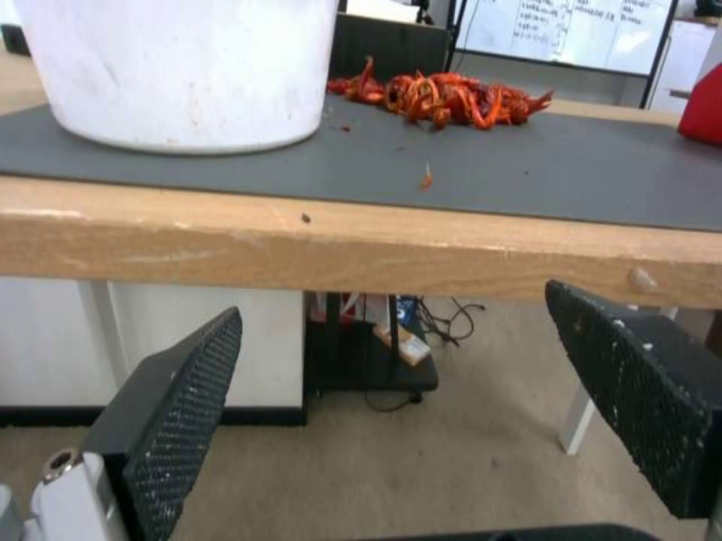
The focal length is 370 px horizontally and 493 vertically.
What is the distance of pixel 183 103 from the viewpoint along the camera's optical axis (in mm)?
193

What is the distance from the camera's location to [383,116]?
14.98 inches

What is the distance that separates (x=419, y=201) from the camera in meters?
0.200

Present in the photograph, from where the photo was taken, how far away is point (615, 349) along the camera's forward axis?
0.085 meters

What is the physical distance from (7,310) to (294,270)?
109.3 centimetres

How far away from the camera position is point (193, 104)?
195 mm

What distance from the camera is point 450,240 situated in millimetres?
170

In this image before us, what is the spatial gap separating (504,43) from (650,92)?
1.235 m

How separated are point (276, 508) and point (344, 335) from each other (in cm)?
51.1

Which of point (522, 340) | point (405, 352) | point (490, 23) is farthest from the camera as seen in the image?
point (490, 23)

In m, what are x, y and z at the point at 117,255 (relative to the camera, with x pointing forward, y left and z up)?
(0.157, 0.106, 0.006)

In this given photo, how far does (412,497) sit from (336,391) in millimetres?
360

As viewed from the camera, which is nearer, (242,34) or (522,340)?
(242,34)

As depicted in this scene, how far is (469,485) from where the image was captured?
1.010m

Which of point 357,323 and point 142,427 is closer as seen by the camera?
point 142,427

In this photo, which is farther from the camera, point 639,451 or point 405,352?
point 405,352

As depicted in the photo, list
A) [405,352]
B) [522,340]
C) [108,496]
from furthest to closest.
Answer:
[522,340] > [405,352] > [108,496]

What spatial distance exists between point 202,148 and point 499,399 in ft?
4.125

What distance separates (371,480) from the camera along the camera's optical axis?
0.989 meters

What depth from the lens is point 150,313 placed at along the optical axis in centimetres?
89.4

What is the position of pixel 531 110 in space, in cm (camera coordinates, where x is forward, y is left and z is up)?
(44.4, -20.8, 14.9)

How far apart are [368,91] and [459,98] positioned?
0.385 feet

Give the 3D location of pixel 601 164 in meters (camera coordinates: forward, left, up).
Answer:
(0.313, -0.207, 0.071)
